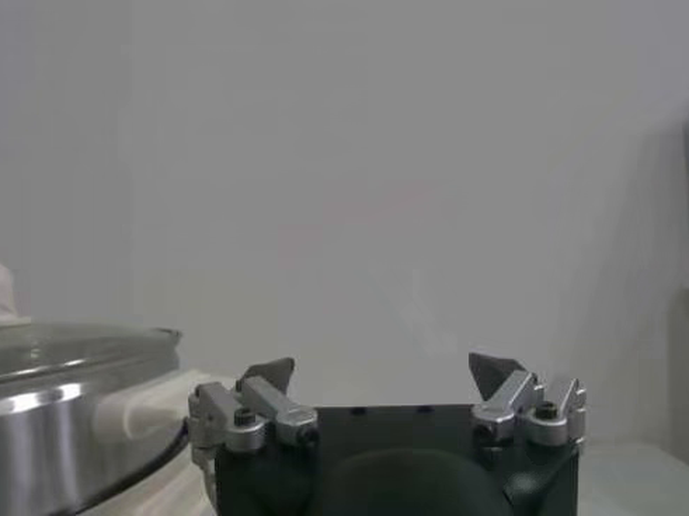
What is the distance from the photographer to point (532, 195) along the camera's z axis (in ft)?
1.926

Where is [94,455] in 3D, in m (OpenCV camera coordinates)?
(-0.127, 0.100, 0.239)

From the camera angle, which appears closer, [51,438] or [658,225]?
[51,438]

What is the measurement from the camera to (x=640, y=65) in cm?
58.6

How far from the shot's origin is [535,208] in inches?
23.09

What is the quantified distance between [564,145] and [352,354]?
1.267 feet

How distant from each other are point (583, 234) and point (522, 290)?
10.8cm

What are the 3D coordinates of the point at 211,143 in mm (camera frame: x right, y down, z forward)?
(-174, -150, 619)

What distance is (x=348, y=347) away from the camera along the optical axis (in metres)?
0.593

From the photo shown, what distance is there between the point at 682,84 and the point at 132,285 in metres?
0.771

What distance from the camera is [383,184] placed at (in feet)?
1.961

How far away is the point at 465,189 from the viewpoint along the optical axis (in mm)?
591

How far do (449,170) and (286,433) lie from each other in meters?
0.501

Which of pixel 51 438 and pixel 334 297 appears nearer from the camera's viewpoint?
pixel 51 438

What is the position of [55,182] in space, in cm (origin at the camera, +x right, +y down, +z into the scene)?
(-37.5, -9.7, 62.1)

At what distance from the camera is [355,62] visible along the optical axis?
0.599 metres

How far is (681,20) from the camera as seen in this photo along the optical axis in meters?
0.586

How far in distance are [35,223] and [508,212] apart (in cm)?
61.5

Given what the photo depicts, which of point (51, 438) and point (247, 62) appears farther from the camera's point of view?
point (247, 62)

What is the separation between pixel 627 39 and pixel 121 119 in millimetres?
672

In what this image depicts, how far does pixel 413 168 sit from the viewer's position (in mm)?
595
